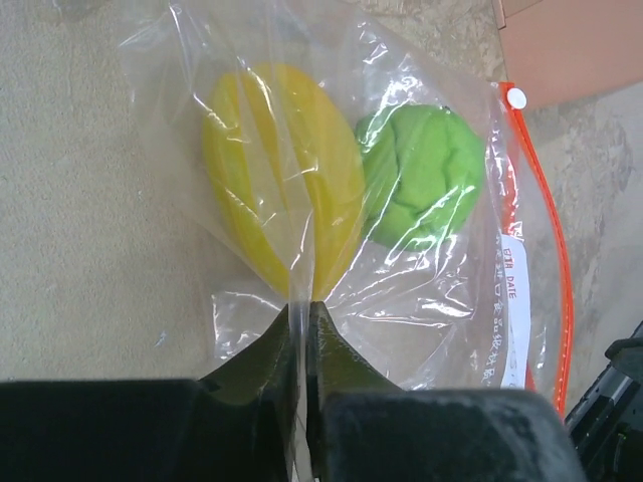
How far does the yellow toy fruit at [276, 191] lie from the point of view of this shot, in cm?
~13.9 centimetres

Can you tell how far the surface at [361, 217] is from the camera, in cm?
~15.0 centimetres

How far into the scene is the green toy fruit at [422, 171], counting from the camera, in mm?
~164 millimetres

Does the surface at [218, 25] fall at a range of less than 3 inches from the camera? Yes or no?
no

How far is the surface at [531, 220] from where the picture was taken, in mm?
~319 millimetres

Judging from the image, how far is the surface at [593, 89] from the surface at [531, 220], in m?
~0.104 metres

